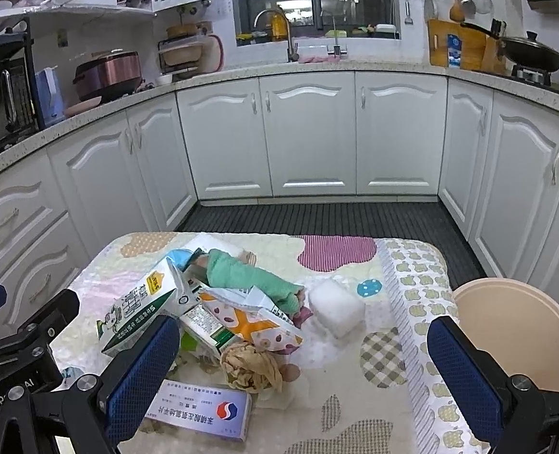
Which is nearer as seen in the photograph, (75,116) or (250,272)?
(250,272)

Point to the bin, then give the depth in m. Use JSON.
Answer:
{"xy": [522, 331], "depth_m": 0.375}

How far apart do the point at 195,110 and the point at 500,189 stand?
1.44 m

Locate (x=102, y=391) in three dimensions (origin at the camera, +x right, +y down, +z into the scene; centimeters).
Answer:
(-5.1, 4.5, 6.3)

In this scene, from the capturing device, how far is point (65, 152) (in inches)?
28.44

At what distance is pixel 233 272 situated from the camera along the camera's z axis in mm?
325

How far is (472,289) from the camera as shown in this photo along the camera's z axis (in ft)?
1.31

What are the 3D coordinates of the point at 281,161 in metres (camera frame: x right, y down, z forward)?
(0.007, -0.342, 1.528)

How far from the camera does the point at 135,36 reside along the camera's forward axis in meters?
1.49

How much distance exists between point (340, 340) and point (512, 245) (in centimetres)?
81.4

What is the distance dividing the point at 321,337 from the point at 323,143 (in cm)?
127.3

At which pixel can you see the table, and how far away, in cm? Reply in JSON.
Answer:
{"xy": [344, 436], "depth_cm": 19.9}

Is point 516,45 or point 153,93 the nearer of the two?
point 516,45

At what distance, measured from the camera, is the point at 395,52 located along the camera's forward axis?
155.3 cm

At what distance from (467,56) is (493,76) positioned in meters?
0.74

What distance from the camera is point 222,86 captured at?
134.8cm

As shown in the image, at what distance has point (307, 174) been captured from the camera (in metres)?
1.55

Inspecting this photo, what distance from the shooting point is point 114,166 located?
0.98 m

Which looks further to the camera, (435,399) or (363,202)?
(363,202)
